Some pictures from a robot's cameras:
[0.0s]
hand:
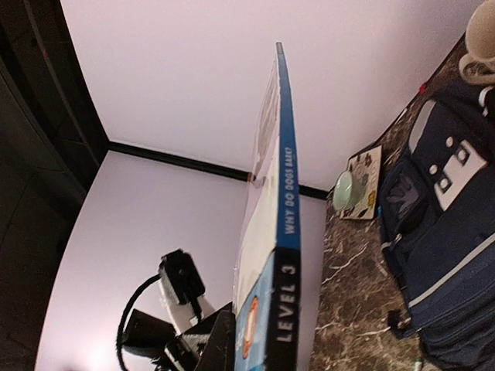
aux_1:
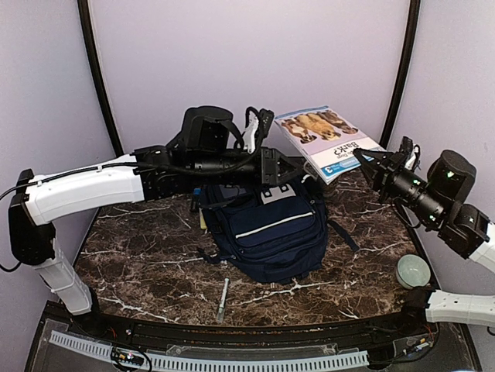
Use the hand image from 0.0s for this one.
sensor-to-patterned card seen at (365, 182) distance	70.5 cm
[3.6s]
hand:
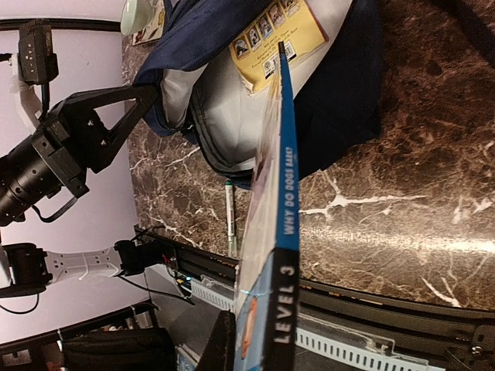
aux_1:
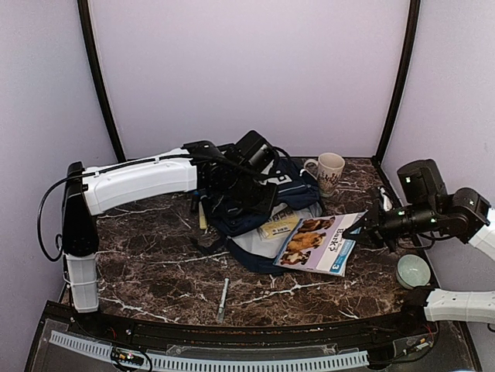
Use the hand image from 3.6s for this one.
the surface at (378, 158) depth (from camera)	24.9 cm
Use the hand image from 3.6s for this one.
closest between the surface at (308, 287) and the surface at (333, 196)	The surface at (333, 196)
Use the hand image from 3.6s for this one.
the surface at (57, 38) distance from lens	64.9 cm
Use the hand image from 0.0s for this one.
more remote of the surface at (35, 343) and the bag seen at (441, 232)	The surface at (35, 343)
